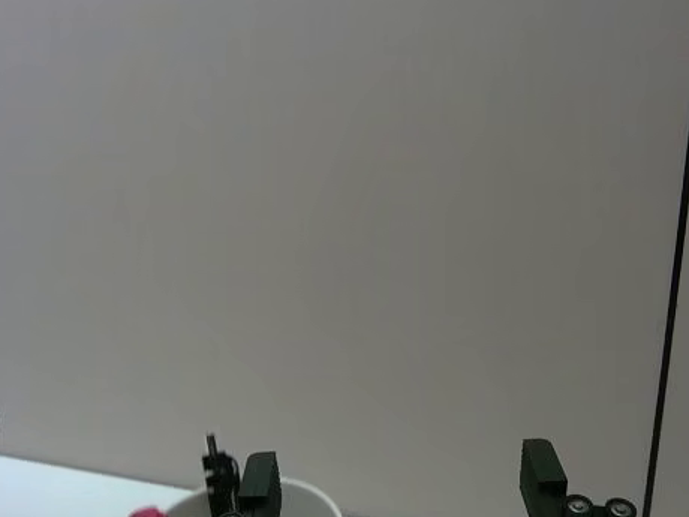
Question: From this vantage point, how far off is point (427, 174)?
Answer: About 33.7 cm from the camera.

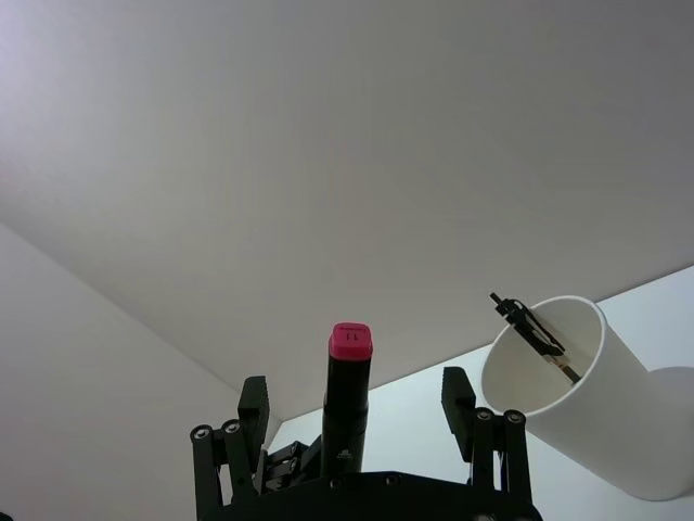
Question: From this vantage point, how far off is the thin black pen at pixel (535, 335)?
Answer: About 28.5 cm from the camera.

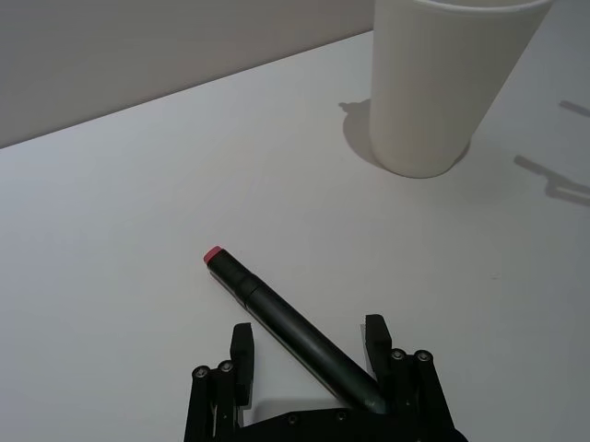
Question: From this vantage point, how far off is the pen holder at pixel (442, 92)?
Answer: About 18.3 cm from the camera.

